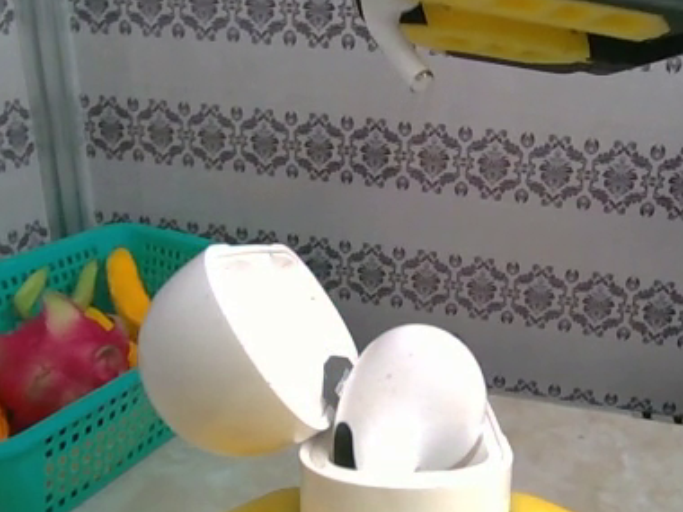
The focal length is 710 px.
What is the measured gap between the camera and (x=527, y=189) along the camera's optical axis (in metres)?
0.674

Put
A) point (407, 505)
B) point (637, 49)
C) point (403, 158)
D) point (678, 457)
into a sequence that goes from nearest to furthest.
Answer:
point (407, 505) → point (637, 49) → point (678, 457) → point (403, 158)

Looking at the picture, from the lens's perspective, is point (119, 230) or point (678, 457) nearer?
point (678, 457)

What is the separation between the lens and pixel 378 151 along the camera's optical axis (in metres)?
0.710

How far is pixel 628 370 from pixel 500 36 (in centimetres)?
61.4

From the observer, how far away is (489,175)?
26.84 inches

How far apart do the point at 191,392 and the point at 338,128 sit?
66.4cm

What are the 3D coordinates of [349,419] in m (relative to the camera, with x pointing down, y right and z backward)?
(0.016, 0.001, -0.068)

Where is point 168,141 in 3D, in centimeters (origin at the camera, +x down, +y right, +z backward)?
(-12.3, -18.5, -78.0)

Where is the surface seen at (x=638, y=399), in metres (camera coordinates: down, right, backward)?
(0.150, 0.310, -0.710)

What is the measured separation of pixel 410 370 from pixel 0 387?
1.907ft

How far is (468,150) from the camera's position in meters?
0.680

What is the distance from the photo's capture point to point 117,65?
76.6cm

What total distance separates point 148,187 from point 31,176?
122 mm

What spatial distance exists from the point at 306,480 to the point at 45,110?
0.799 meters

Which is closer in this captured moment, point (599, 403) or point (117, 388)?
point (117, 388)

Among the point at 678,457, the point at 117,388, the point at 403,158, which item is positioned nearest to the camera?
the point at 117,388

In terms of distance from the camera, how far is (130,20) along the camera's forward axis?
74.4cm

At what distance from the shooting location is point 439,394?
0.222 ft

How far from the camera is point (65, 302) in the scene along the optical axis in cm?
58.6

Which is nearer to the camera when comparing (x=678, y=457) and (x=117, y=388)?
(x=117, y=388)

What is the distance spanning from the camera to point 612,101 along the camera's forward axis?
621 mm

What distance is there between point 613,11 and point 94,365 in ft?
1.668
